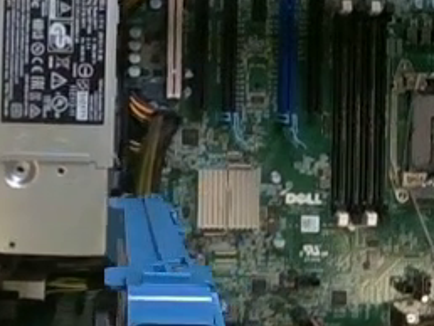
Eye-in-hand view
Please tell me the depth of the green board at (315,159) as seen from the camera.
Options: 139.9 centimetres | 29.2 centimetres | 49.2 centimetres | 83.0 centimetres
49.2 centimetres
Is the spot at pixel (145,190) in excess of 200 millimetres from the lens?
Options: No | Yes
Yes
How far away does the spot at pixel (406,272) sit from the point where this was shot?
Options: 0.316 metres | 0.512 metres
0.512 metres
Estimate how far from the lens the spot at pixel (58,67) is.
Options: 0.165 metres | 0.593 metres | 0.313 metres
0.313 metres
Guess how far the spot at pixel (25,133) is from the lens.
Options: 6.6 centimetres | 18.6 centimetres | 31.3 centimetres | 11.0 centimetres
31.3 centimetres
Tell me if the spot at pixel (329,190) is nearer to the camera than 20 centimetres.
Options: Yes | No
No
